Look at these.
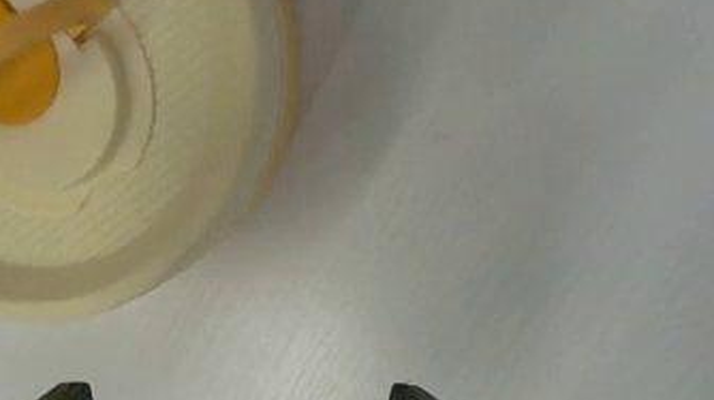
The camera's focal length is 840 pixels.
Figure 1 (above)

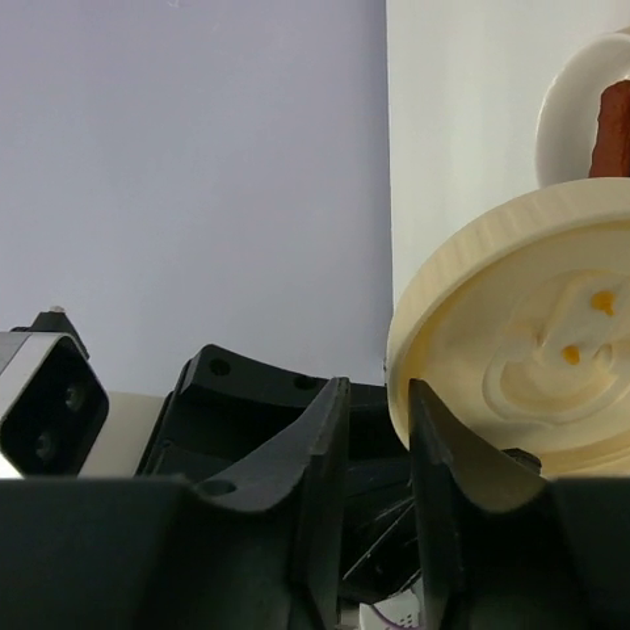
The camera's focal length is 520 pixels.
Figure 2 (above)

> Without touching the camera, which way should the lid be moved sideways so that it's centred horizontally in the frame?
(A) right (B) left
B
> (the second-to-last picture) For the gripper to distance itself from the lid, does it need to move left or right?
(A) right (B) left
A
